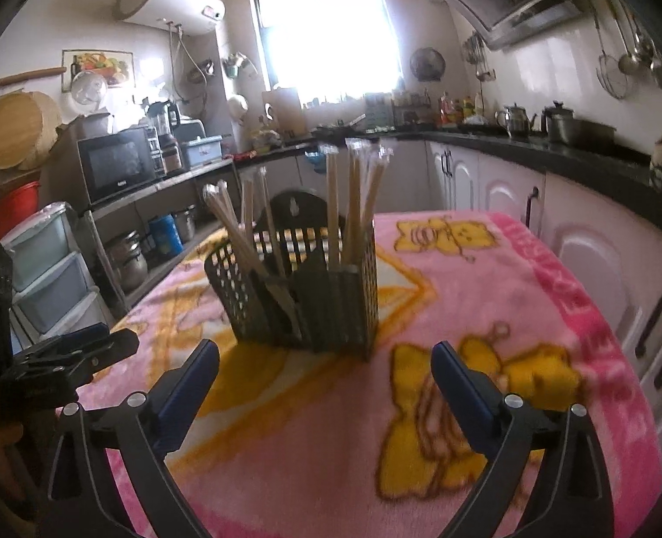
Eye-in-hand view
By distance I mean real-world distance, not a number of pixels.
measured distance pixel (509, 158) to pixel (264, 78): 211.3 centimetres
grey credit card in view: no
